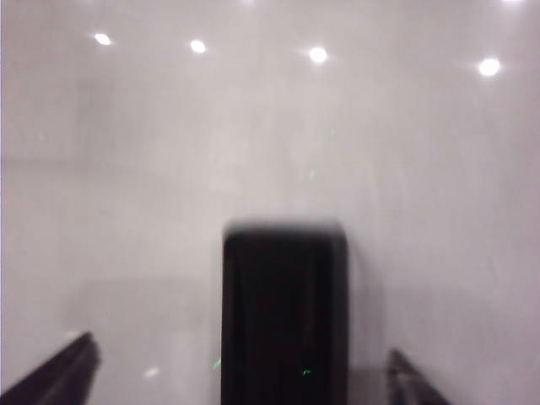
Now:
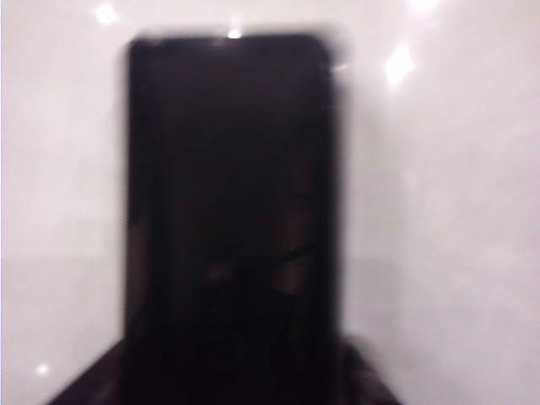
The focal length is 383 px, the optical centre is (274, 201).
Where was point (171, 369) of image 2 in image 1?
out of view
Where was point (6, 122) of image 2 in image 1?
[167, 253]
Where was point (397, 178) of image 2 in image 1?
[399, 306]
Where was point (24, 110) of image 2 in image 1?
[177, 247]
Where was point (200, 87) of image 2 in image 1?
[275, 259]
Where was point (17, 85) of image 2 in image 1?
[173, 232]
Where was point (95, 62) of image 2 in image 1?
[217, 221]
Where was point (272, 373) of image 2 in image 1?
out of view
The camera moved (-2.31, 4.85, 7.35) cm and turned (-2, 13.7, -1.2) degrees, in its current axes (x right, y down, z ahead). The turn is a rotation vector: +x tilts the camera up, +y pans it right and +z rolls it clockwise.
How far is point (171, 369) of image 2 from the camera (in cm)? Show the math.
Same point in image 1: out of view, so can't triangulate
Depth by eye ≈ 9.5 cm
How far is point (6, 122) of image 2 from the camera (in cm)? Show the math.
Same point in image 1: (167, 253)
Lens distortion: small
Without the rotation = (167, 253) rotated by (2, -13.7, 1.2) degrees = (59, 241)
Parallax in y = 241 − 122 = 119 px
Pixels from centre = 241 − 201 = 40 px
Depth = (focal length × move down − pixels from centre × move ahead) / parallax = (383 × 4.85 − 40 × 7.35) / 119 = (1857.55 − 294) / 119 = 1563.55 / 119 = 13.1 cm
